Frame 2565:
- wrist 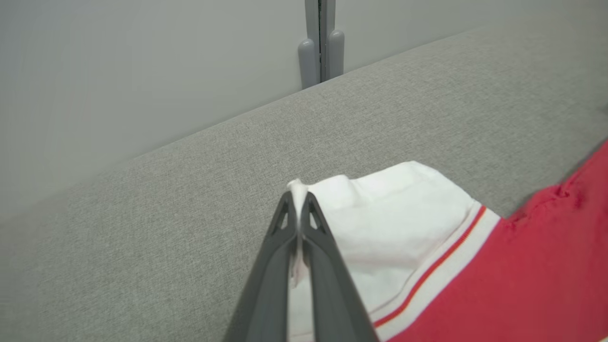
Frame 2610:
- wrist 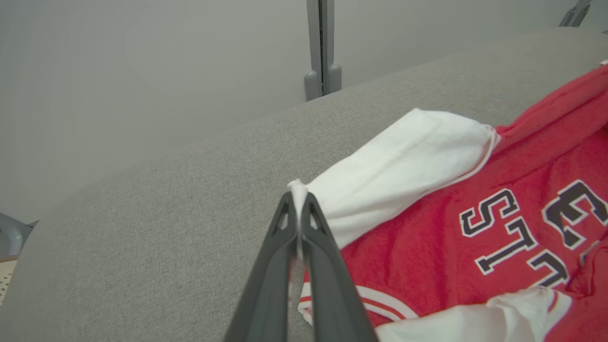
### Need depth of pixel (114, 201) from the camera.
28.4 cm

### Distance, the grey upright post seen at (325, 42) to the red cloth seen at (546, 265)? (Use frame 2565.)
53.9 cm

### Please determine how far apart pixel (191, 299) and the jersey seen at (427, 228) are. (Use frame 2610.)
21.2 cm

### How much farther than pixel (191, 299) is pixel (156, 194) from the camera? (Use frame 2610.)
8.2 cm

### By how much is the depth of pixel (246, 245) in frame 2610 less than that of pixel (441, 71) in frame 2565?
3.4 cm

